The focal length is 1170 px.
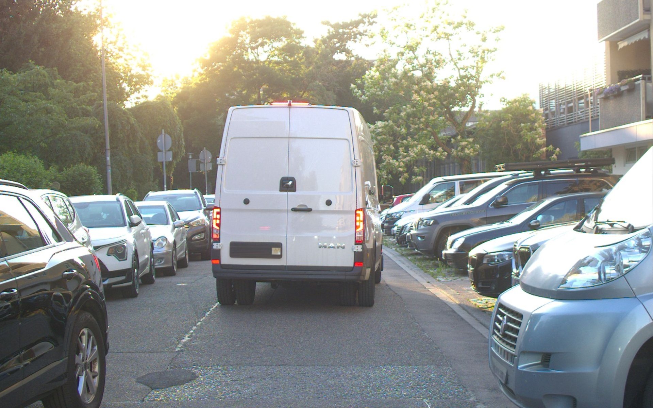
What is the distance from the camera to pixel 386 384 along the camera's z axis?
9310 mm

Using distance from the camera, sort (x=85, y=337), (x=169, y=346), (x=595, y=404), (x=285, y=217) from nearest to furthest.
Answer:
1. (x=595, y=404)
2. (x=85, y=337)
3. (x=169, y=346)
4. (x=285, y=217)

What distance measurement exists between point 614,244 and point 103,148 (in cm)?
4248

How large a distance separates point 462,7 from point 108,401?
62.5 m

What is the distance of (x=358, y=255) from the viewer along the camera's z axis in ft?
46.4

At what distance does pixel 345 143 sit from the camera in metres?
14.2

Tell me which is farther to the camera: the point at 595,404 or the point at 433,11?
the point at 433,11

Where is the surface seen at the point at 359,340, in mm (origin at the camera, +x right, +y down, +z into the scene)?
(355, 1425, 11861)

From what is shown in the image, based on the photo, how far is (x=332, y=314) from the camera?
47.2 feet

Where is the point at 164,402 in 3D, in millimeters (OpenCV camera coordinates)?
(-1197, 1508, 8747)

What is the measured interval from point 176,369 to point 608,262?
15.4 feet

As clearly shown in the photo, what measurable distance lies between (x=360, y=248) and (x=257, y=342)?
9.16ft

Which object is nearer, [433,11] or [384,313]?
[384,313]

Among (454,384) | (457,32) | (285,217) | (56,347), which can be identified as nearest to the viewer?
(56,347)

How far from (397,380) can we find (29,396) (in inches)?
150

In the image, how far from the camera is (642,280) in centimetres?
617

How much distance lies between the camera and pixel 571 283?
21.7 ft

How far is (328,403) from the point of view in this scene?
846 centimetres

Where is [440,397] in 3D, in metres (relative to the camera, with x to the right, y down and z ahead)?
(0.88, 1.49, 8.81)

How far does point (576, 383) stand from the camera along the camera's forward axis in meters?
6.29

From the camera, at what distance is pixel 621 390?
619cm

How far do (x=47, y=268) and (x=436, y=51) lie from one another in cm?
6419

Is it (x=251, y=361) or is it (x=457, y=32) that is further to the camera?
(x=457, y=32)
